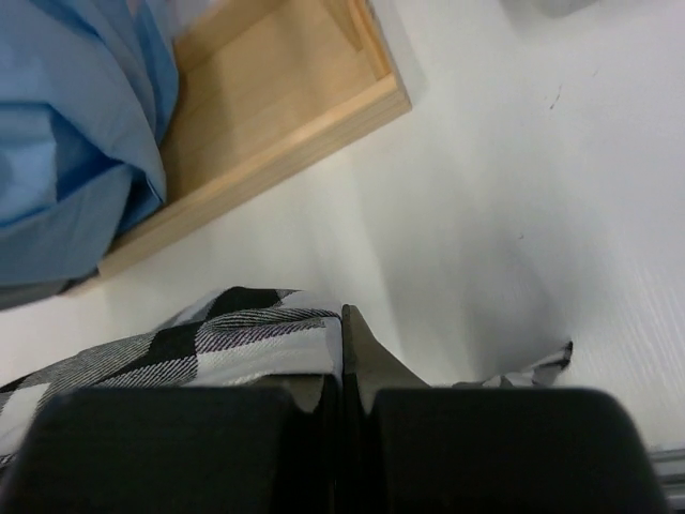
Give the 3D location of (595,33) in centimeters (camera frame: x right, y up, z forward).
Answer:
(22.1, 20.2, 36.8)

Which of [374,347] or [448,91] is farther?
[448,91]

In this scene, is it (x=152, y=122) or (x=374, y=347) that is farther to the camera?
(x=152, y=122)

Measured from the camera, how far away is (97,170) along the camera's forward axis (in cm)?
39.7

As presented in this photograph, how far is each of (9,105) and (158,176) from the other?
0.183m

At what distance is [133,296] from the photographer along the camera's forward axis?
582 millimetres

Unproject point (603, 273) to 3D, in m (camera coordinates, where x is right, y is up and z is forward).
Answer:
(0.213, -0.010, 0.345)

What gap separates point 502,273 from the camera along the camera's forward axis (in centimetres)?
37.9

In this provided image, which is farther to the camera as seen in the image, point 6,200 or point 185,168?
point 185,168

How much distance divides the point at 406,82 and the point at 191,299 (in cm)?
36.5

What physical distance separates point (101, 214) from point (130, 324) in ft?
0.678

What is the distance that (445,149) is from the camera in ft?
1.360

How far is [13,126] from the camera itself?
0.981 feet

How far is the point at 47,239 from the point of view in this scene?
1.221ft

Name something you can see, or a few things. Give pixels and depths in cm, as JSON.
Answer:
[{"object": "checked shirt", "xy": [214, 337], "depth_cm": 10.3}]

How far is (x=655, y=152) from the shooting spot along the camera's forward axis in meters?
0.339

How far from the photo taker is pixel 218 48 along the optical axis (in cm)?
56.0

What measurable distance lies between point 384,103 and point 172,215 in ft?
0.909
